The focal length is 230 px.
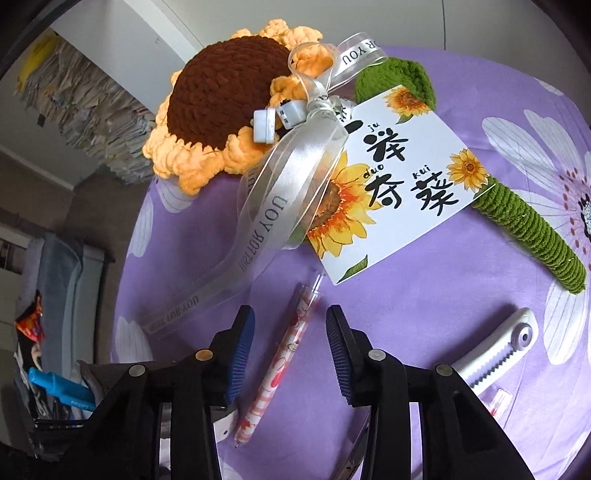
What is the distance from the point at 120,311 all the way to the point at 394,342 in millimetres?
270

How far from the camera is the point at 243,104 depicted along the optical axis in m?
0.147

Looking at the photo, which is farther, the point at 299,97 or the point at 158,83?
the point at 158,83

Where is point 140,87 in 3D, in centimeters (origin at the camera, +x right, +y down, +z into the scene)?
(-41.0, -42.0, 41.7)

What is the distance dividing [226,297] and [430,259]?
5.42 inches

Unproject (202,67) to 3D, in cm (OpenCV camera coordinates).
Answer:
(-7.3, -13.9, 13.7)

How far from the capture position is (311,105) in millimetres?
119

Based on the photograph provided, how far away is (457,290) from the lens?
0.109 meters

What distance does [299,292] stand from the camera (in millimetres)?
141

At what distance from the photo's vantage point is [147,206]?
233 millimetres

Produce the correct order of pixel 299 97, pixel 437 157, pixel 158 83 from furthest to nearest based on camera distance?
pixel 158 83 → pixel 299 97 → pixel 437 157

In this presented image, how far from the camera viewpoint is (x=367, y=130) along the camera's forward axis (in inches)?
4.82

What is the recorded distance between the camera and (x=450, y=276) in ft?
0.369

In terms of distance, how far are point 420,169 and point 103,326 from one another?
1.620m

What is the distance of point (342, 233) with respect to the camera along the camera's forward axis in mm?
116

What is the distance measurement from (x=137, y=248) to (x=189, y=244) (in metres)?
0.089

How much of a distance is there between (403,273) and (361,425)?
9.5 centimetres

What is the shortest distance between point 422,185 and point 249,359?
14.8cm

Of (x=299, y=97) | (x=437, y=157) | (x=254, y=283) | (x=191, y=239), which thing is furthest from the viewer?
(x=191, y=239)

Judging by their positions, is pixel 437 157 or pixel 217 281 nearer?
pixel 437 157

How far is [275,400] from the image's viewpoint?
0.122 metres

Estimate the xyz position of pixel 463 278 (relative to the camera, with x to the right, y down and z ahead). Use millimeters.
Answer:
(99, 21, 109)
